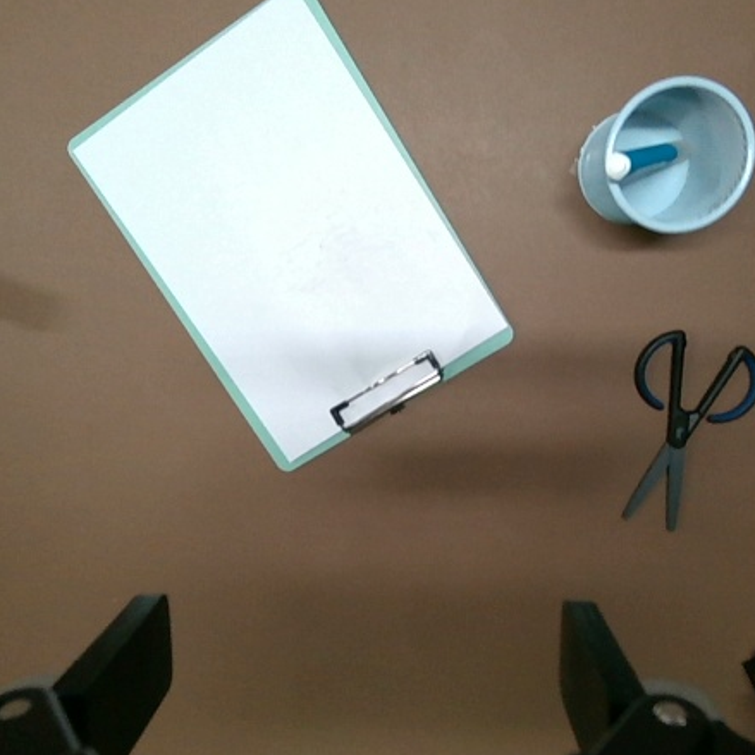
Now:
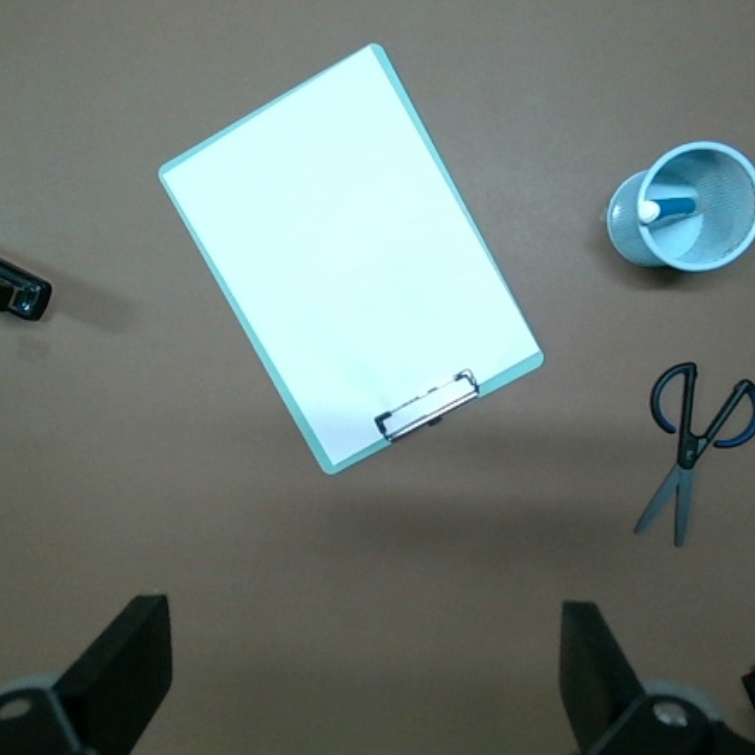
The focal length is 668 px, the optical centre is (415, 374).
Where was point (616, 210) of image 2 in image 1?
[587, 162]
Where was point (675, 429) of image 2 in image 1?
[663, 405]
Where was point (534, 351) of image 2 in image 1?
[501, 327]
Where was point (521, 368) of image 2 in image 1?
[488, 347]
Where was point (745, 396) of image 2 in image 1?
[741, 364]
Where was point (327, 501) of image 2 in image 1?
[287, 500]
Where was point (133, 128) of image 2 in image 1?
[34, 97]
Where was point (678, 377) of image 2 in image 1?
[665, 347]
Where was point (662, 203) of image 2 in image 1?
[635, 155]
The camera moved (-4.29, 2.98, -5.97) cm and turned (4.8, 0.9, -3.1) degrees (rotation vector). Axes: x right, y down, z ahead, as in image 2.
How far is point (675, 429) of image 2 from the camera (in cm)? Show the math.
Match in image 1: (663, 405)
Lens distortion: small
Without the rotation = (663, 405) rotated by (-4.8, -0.9, 3.1) degrees = (650, 474)
Shift in y = 474 − 429 = 45 px
Pixels from centre = 474 − 374 = 100 px
Depth = (focal length × move down − pixels from centre × move ahead) ÷ shift = (668 × 2.98 − 100 × (-5.97)) ÷ 45 = (1990.64 − (-597)) ÷ 45 = 2587.64 ÷ 45 = 57.5 cm
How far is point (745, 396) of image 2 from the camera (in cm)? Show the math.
Match in image 1: (741, 364)
Lens distortion: small
Without the rotation = (741, 364) rotated by (-4.8, -0.9, 3.1) degrees = (728, 437)
Shift in y = 437 − 396 = 41 px
Pixels from centre = 437 − 374 = 63 px
Depth = (focal length × move down − pixels from centre × move ahead) ÷ shift = (668 × 2.98 − 63 × (-5.97)) ÷ 41 = (1990.64 − (-376.11)) ÷ 41 = 2366.75 ÷ 41 = 57.7 cm
